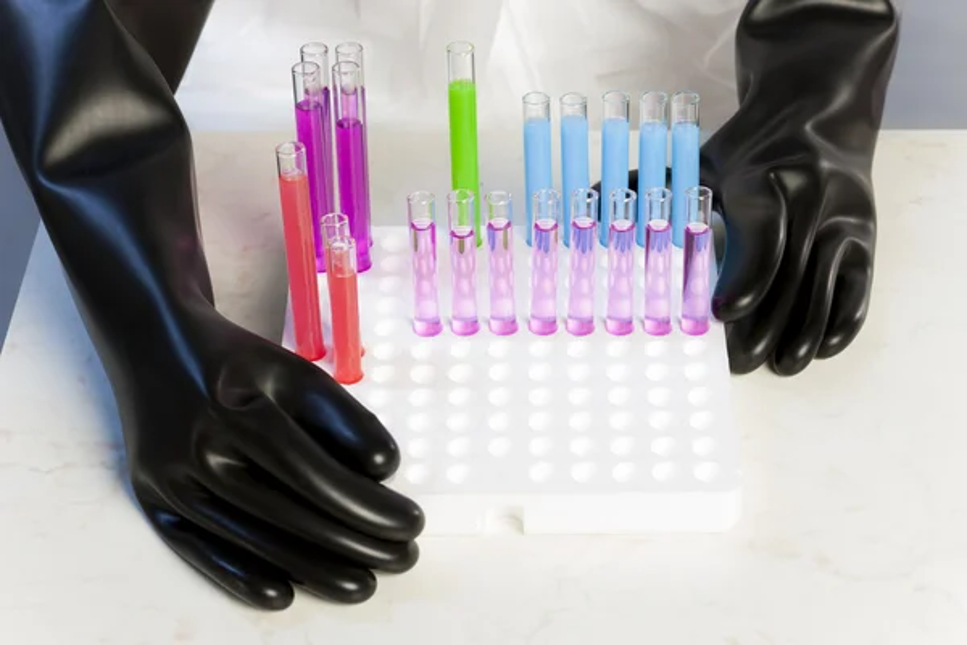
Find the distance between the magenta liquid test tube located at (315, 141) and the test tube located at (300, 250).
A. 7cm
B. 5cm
A. 7cm
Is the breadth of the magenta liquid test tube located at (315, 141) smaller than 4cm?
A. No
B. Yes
B. Yes
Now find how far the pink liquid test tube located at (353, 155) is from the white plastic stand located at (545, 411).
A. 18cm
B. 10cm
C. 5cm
A. 18cm
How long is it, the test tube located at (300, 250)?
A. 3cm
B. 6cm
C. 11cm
C. 11cm
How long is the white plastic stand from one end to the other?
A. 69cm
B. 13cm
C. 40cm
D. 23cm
D. 23cm
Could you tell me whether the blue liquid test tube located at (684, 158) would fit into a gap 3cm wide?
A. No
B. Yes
B. Yes
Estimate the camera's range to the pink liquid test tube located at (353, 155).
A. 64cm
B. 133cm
B. 133cm
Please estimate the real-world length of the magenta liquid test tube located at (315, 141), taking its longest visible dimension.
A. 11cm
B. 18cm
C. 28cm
A. 11cm
